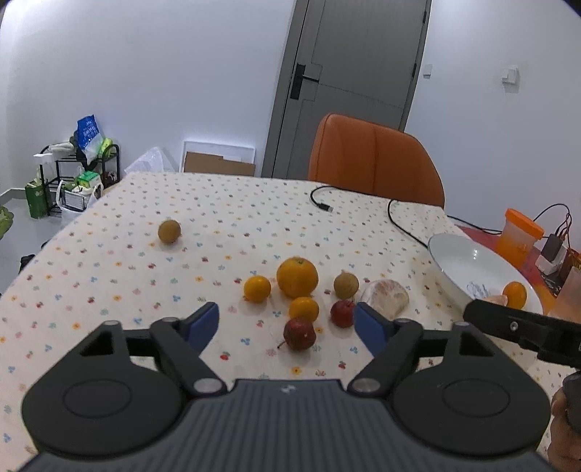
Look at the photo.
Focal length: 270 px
Which one is closer to the lens, point (229, 17) or point (162, 288), in this image? Point (162, 288).
Point (349, 290) vs point (292, 48): is the first one farther from the camera? Return a boolean. False
If you stretched a string from point (517, 247) straight to point (162, 288), how long would it be in inches? 23.7 inches.
Which one's further back, point (380, 163) or point (517, 247)? Point (380, 163).
Give an estimate of the distance between point (349, 290) and point (380, 163). Measure in inches. 22.2 inches.
